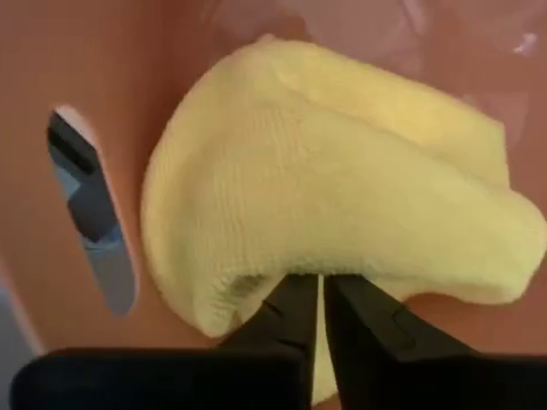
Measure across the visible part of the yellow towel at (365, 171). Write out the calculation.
Real size ~ 12.7 cm
Edge pixels: (142, 198), (506, 155)
Apparent size = sqrt((506 - 142)**2 + (198 - 155)**2) = 367 px
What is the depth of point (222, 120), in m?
0.11
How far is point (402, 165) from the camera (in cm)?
10.3
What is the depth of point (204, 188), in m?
0.11
